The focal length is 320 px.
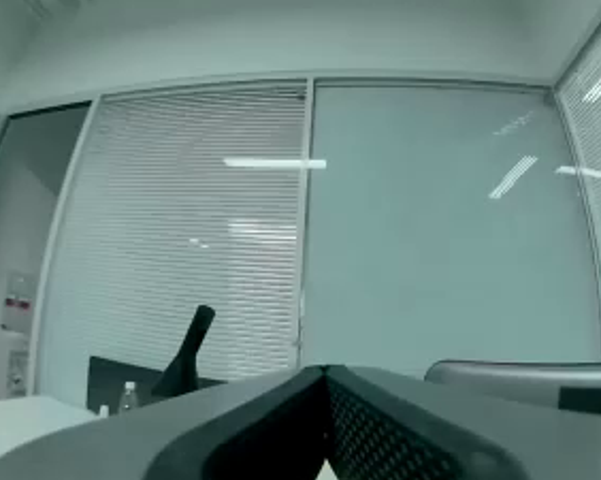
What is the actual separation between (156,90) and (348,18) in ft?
3.641

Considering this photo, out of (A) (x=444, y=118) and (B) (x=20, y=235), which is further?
(B) (x=20, y=235)

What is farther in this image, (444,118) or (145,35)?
(145,35)

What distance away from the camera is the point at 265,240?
1291 millimetres

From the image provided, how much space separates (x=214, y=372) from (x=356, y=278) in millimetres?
654

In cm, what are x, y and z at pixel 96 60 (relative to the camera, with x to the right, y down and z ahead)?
(-129.6, -109.6, 166.1)

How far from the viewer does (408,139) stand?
131.6 cm

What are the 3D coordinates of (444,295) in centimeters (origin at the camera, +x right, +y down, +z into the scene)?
(54.4, 21.8, 115.4)

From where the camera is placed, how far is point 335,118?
4.545 ft

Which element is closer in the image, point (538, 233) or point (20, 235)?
point (538, 233)

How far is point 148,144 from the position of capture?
58.06 inches

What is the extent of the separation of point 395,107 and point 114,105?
150.4cm

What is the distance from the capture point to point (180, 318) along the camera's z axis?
1252mm

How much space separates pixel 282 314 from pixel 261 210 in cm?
43.2

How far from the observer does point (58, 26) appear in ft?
6.069

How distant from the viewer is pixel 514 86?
1.302 metres

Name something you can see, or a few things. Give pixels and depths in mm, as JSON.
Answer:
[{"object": "lamp", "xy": [192, 346], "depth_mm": 753}]

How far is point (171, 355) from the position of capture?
1.218 meters
